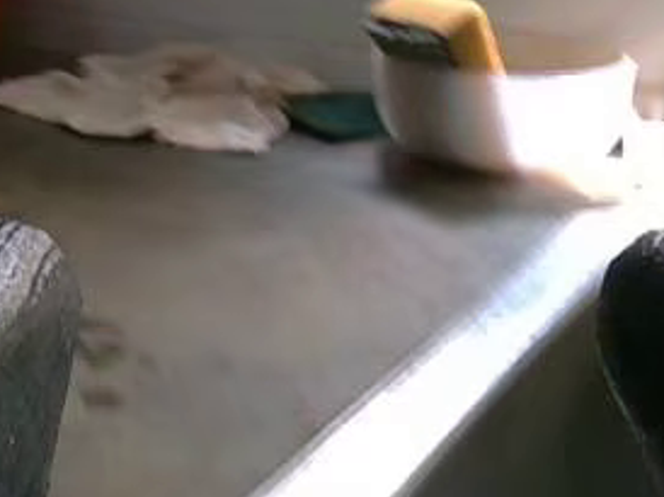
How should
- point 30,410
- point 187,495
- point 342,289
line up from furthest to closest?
point 342,289 > point 187,495 > point 30,410

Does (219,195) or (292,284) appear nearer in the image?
(292,284)

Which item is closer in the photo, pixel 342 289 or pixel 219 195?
pixel 342 289

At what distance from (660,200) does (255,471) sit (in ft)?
0.974

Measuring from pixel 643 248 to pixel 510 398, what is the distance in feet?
0.755

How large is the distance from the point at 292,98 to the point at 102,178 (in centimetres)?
17.9

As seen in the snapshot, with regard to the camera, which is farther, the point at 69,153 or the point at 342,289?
the point at 69,153

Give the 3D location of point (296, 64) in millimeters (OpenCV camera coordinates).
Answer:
(-25, -132, 695)

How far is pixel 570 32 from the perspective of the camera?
58.4 cm

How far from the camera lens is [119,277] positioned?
1.236 ft

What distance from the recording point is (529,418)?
341mm

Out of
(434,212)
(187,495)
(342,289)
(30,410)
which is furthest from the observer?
(434,212)

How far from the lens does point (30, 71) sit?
73.8 centimetres

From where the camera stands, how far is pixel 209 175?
0.504 m

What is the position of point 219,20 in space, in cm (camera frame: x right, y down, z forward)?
(-8.5, -17.2, 72.8)

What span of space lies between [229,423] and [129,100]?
38.8cm

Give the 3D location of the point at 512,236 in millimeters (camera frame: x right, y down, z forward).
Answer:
(78, -6, 435)

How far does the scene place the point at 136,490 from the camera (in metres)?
0.251

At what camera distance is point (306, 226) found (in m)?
0.440

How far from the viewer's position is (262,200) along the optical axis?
470mm

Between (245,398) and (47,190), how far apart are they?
8.76 inches

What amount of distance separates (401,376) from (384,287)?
2.80 inches

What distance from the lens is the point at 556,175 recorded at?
50.8cm
